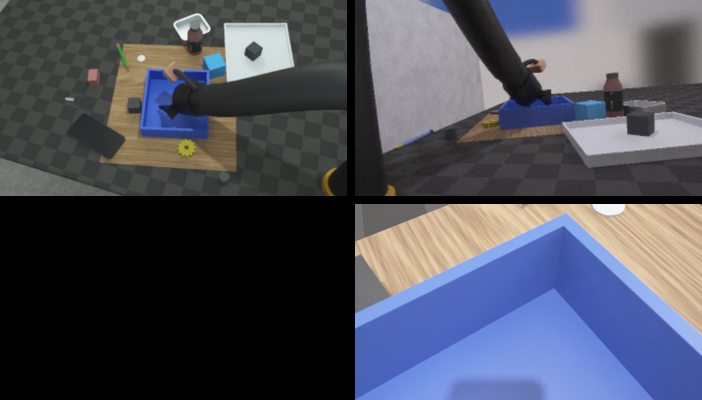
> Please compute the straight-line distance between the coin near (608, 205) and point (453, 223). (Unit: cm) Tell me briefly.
Roughly 11.0 centimetres.
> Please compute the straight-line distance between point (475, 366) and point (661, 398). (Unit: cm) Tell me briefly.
Roughly 8.7 centimetres.
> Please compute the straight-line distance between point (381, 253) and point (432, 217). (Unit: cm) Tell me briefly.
Roughly 4.4 centimetres.
